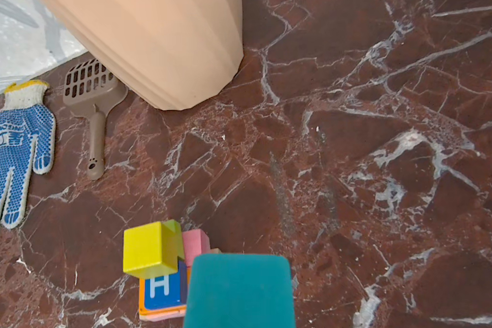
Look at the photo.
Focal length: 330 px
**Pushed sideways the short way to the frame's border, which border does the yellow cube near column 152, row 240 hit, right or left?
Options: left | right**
left

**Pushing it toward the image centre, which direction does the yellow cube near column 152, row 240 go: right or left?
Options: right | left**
right

